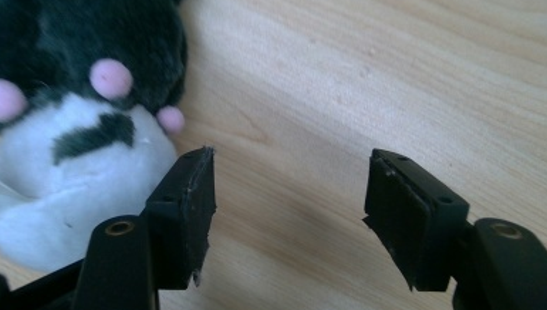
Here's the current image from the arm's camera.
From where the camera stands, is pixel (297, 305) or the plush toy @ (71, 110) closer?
I'd say the plush toy @ (71, 110).
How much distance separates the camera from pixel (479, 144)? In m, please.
That's 0.139 m.
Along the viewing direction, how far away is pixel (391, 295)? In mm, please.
128 mm.
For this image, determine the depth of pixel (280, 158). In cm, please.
It's 13.0 cm away.
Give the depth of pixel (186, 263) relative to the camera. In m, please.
That's 0.073 m.
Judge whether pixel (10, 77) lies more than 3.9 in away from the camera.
no
